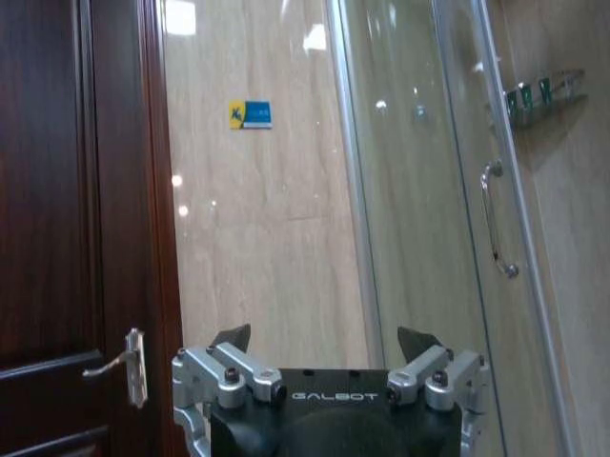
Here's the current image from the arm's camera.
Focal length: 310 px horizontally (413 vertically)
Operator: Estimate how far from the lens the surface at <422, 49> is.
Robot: 727 millimetres
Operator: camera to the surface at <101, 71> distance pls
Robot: 855 millimetres
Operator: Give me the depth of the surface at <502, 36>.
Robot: 1321 millimetres
